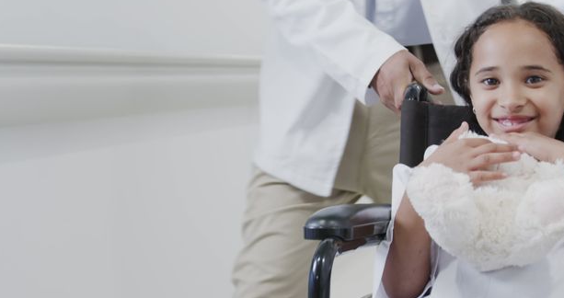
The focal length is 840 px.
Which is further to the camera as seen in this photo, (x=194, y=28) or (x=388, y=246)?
(x=194, y=28)

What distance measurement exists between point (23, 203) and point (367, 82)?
2.66ft

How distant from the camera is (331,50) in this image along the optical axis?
144cm

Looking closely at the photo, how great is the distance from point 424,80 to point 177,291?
4.29 ft

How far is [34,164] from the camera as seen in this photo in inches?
70.7

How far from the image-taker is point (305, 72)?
5.26 feet

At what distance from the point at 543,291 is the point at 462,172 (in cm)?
19

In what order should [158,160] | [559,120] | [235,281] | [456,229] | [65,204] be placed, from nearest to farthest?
1. [456,229]
2. [559,120]
3. [235,281]
4. [65,204]
5. [158,160]

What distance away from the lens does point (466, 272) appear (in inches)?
45.0

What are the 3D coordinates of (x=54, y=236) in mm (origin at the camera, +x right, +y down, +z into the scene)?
(-505, 196, 1873)

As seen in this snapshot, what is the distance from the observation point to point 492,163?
3.58 ft

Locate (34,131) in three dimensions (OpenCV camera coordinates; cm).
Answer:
(-53, -4, 179)

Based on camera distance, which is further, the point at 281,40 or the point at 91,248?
the point at 91,248

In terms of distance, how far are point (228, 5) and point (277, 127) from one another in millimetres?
1211

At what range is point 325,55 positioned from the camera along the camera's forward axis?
1.45 meters

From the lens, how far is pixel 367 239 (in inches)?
43.3

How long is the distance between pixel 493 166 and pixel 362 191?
0.53 metres

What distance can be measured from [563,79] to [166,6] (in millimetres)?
1335

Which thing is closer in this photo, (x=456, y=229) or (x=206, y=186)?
(x=456, y=229)

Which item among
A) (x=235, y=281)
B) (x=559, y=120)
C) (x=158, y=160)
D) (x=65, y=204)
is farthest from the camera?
(x=158, y=160)

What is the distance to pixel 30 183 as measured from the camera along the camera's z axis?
179 cm

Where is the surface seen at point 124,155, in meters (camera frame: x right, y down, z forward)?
(-0.40, 0.02, 2.13)

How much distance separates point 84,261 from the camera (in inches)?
77.9
